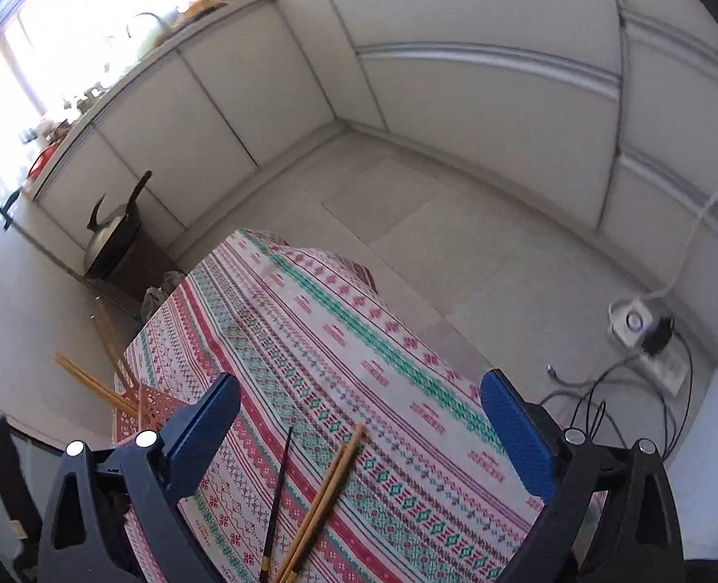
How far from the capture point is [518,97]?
15.56 inches

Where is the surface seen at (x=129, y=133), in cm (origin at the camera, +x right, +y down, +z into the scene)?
(-83.1, -57.1, 72.0)

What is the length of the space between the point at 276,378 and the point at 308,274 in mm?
149

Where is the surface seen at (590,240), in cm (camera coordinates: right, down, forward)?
(50.0, -11.1, 49.7)

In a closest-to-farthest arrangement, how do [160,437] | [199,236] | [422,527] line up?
1. [160,437]
2. [422,527]
3. [199,236]

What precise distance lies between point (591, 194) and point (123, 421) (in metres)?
0.82

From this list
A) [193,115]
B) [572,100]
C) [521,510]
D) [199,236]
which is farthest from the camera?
[199,236]

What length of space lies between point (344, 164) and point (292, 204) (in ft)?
0.81

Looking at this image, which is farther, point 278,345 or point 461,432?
point 278,345

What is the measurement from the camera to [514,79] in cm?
36.7

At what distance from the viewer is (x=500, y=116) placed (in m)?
0.47

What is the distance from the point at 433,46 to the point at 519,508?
742 millimetres

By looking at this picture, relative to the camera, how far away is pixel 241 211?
1.15m

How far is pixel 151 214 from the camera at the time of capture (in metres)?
0.96

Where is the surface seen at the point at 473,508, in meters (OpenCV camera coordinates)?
(0.095, 0.181, 0.186)

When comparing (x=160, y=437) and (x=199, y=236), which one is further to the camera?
(x=199, y=236)

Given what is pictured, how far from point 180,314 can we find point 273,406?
11.38 inches

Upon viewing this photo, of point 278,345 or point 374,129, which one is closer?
point 278,345

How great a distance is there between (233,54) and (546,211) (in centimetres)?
113.5

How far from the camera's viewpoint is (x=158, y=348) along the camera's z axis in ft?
1.47

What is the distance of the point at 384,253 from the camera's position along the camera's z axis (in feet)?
2.41

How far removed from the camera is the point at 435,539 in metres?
0.18

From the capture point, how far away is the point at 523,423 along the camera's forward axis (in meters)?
0.07
